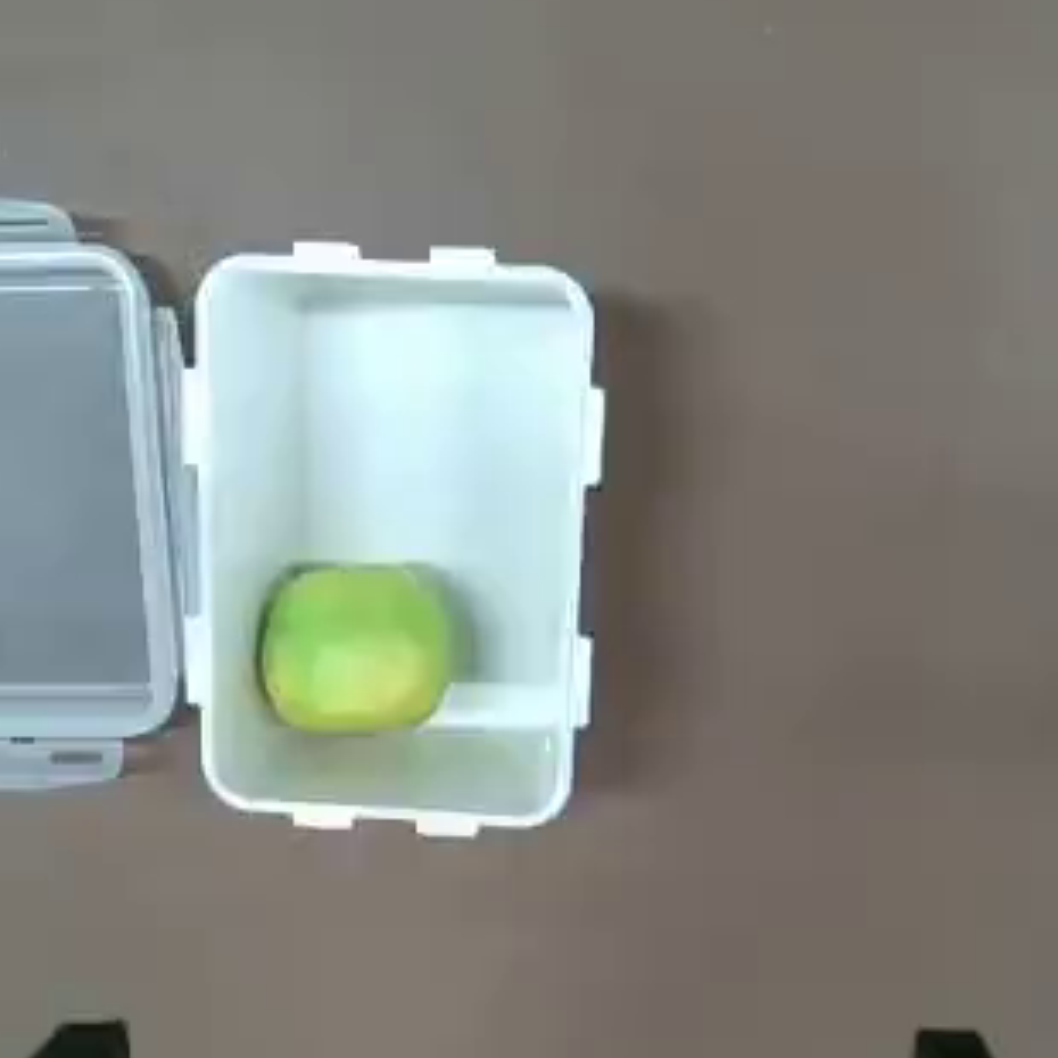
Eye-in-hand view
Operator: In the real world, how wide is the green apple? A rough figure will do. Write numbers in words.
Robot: Eighty-five millimetres
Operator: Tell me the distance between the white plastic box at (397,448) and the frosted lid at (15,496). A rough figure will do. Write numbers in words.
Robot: One hundred eighty-three millimetres
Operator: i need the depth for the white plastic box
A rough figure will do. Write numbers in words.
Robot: Six hundred two millimetres
